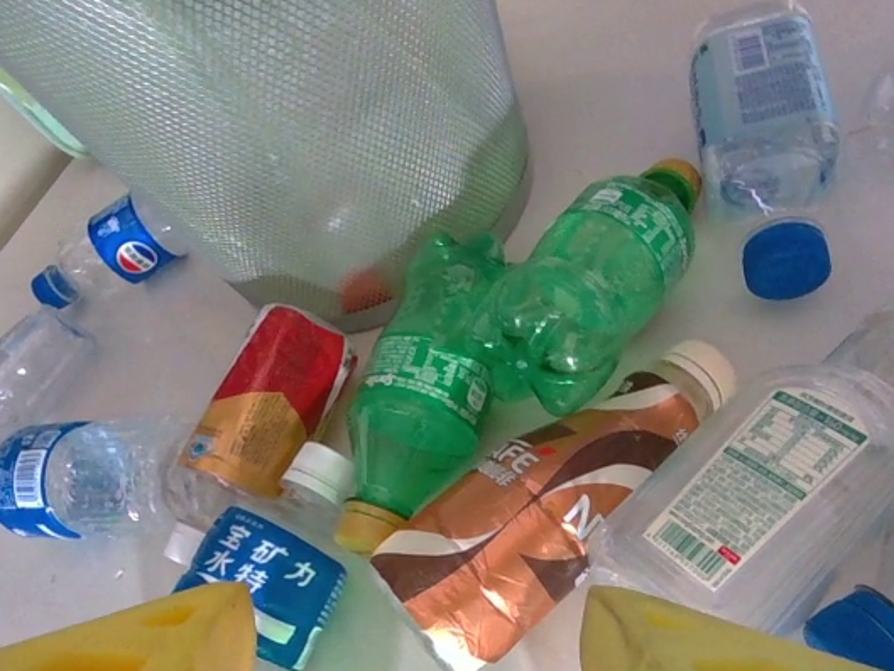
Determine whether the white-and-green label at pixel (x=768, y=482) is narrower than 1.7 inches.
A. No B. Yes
B

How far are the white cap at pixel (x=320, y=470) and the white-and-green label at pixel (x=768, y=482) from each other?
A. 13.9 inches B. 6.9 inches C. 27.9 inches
B

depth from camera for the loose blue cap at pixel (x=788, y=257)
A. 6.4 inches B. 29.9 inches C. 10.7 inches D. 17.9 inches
C

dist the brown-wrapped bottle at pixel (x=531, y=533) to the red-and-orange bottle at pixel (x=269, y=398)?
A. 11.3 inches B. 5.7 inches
B

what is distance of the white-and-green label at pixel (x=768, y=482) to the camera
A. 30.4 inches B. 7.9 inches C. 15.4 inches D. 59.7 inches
B

